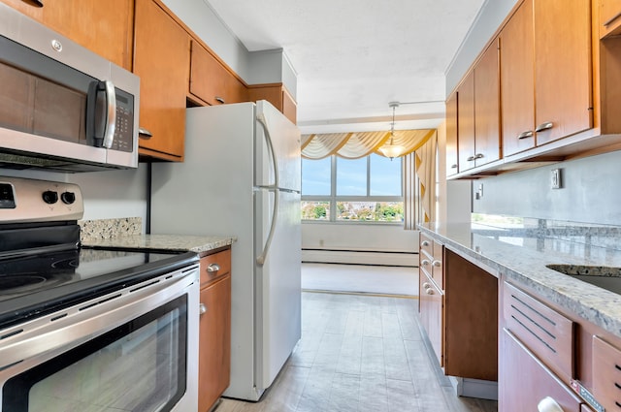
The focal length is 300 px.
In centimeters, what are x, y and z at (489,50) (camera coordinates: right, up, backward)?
(112, 97, -191)

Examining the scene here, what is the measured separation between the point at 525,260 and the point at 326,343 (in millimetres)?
1762

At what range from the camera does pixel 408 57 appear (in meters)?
2.79

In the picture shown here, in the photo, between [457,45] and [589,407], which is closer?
[589,407]

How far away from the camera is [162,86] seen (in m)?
1.64

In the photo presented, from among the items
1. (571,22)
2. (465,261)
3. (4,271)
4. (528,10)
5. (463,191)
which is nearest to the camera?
(4,271)

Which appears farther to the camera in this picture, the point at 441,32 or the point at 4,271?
the point at 441,32

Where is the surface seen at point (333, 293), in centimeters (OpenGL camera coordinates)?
(28, -108, -378)

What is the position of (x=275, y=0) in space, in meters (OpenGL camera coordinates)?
(-0.23, 1.35, -1.99)

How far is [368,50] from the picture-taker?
2.65m

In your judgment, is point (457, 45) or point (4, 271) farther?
point (457, 45)

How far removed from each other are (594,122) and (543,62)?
44 centimetres

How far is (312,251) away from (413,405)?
4225mm

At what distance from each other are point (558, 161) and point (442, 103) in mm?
2629

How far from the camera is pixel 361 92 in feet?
12.1

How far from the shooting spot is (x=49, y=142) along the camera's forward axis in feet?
3.34

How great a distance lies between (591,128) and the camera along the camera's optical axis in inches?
40.9

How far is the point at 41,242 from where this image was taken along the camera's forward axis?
1.25 meters

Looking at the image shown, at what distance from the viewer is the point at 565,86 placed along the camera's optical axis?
1.17 meters

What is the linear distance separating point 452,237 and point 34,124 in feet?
6.31

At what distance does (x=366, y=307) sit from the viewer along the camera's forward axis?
3256 millimetres

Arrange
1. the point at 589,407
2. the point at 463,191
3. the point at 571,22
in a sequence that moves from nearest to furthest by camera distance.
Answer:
1. the point at 589,407
2. the point at 571,22
3. the point at 463,191

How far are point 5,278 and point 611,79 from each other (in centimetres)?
194
